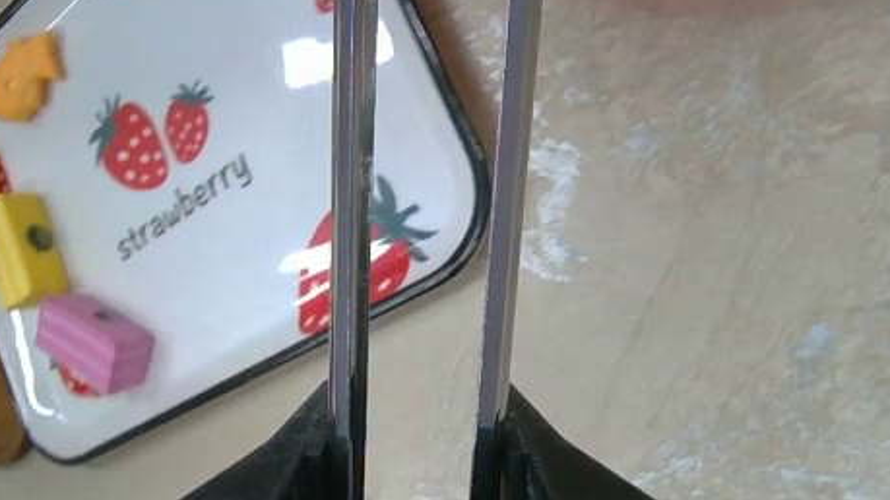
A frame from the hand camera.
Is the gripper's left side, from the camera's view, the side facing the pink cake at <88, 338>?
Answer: yes
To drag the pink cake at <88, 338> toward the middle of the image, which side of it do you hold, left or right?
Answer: right
